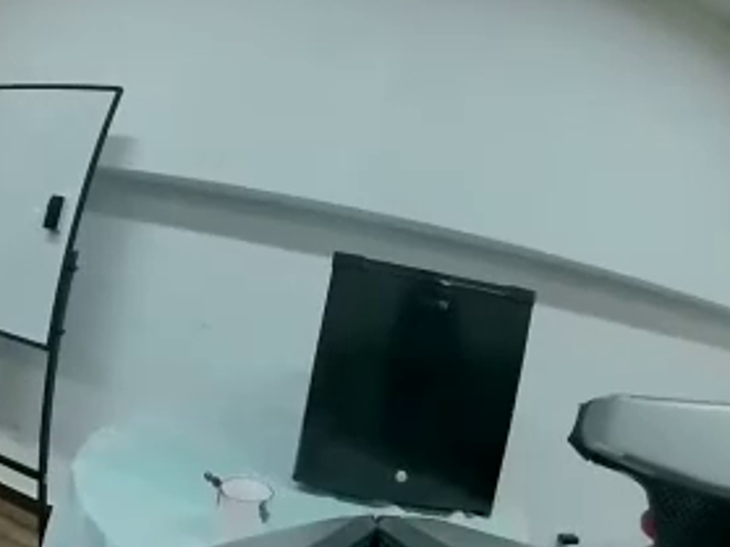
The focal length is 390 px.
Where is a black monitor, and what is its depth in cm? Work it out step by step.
Pixel: (409, 380)
Edges: (311, 370), (514, 410)
Apparent size = √((514 - 311)² + (410 - 370)²) = 207 px
True size ≈ 39.5 cm
Depth = focal length · true size / apparent size = 390 · 39.5 / 207 = 74.4 cm
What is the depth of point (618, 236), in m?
1.29
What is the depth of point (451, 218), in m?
1.25
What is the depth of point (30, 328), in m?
1.01
